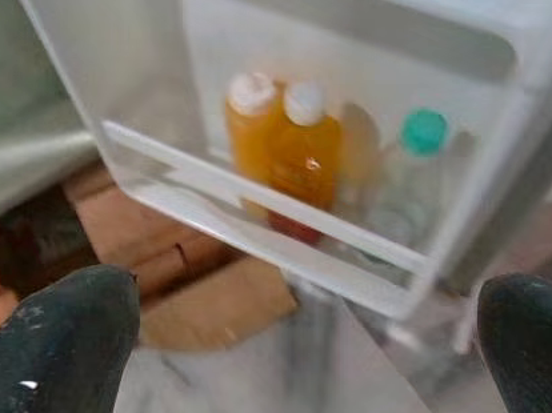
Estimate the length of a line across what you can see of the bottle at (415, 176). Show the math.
Real span ≈ 4.9 cm
Endpoints: (383, 167), (441, 184)
Span in pixels = √((441 - 383)² + (184 - 167)²) = 60 px
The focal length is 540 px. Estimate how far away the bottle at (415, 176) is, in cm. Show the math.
Distance = focal length × real span / span in pixels = 540 × 4.9 / 60 = 44.1 cm
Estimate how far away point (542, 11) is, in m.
0.234
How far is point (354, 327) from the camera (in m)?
0.823
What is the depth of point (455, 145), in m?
0.375
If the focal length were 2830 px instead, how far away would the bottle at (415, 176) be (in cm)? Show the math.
Distance = focal length × real span / span in pixels = 2830 × 4.9 / 60 = 231.1 cm
